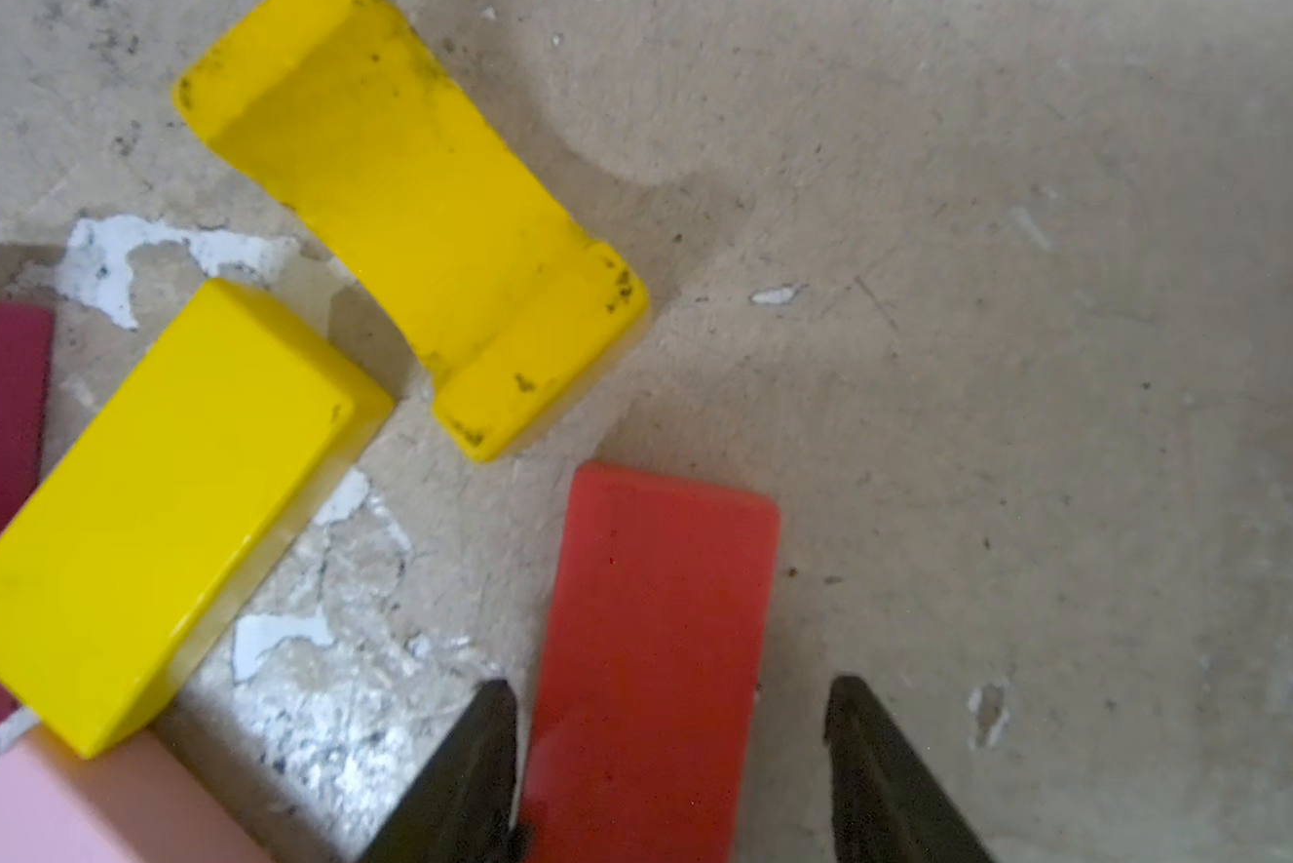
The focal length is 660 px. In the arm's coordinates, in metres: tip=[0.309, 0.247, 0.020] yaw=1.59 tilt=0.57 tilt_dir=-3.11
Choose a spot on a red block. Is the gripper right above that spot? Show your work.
Red block: at (668, 549)
Spot straight below the gripper: (663, 721)
Offset right in the picture ≈ 0.000 m
Offset up in the picture ≈ 0.024 m
Picture right, in the arm's axes = (cos(yaw), sin(yaw)) = (cos(1.59), sin(1.59)) = (-0.019, 1.000)
Picture up, in the arm's axes = (-sin(yaw), cos(yaw)) = (-1.000, -0.019)
Move = offset right * picture right + offset up * picture up = 0.000 * (-0.019, 1.000) + 0.024 * (-1.000, -0.019) = (-0.024, 0.000) m
New position = tip + move = (0.309, 0.247) + (-0.024, 0.000) = (0.285, 0.247) m
Distance to move = sqrt((-0.024)^2 + 0.000^2) = 0.024 m
Lined up (within 0.02 m)? 0.024 >= 0.02, so no
